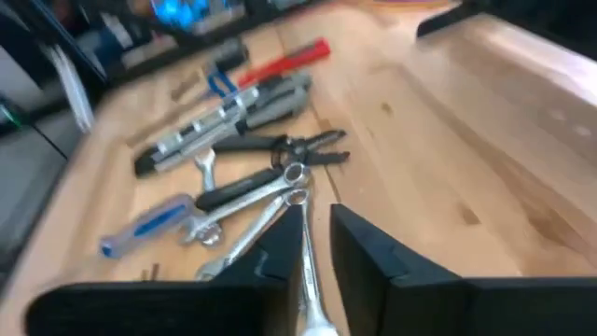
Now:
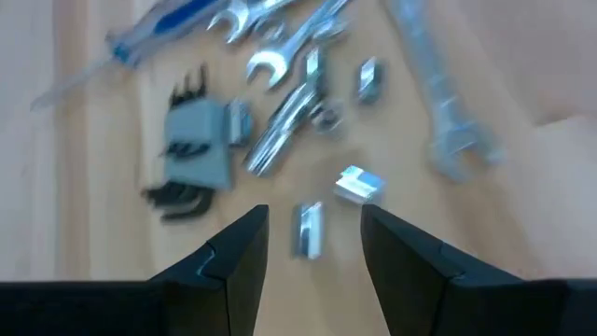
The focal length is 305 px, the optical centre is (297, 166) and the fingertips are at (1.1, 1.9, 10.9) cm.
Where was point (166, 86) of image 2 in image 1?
[136, 271]
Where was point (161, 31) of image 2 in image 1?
[139, 234]
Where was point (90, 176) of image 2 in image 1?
out of view
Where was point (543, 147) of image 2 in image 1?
out of view
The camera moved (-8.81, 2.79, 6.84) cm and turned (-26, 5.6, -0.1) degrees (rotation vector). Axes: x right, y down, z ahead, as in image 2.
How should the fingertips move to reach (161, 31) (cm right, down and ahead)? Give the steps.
In image 1: (139, 234)
Lens distortion: small
Without the rotation = (139, 234) rotated by (26, -5.6, 0.1) degrees = (98, 93)
Disparity in x = 98 - 161 = -63 px
Pixels from centre = 98 - 297 = -199 px
Depth = (focal length * move right - pixels from centre * move ahead) / disparity = (305 * (-8.81) - (-199) * 6.84) / (-63) = (-2687.05 - (-1361.16)) / (-63) = -1325.89 / (-63) = 21.0 cm
Right of the camera = (x - centre x) * depth / focal length = (161 - 297) * 21.0 / 305 = -9.4 cm
Down from the camera = (y - centre y) * depth / focal length = (31 - 166) * 21.0 / 305 = -9.3 cm
Offset = (right, down, depth) - fingertips = (-9.4, -9.3, 21.0) - (1.1, 1.9, 10.9) = (-10.5, -11.2, 10.1) cm
Between the fingers? no
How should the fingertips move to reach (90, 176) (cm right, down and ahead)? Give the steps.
In image 1: out of view, so can't triangulate
Depth ≈ 20.5 cm
Right of the camera ≈ -14.1 cm
Down from the camera ≈ 0.7 cm
Offset = (right, down, depth) - fingertips = (-14.1, 0.7, 20.5) - (1.1, 1.9, 10.9) = (-15.2, -1.2, 9.6) cm
Between the fingers? no
